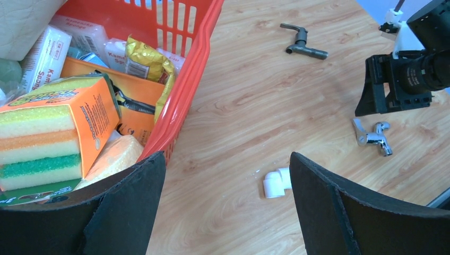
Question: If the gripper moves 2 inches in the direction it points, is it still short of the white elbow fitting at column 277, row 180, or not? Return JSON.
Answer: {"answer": true}

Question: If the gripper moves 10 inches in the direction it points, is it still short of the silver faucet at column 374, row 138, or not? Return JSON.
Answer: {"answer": false}

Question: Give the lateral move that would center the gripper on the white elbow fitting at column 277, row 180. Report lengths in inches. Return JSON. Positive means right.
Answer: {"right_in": 3.3}

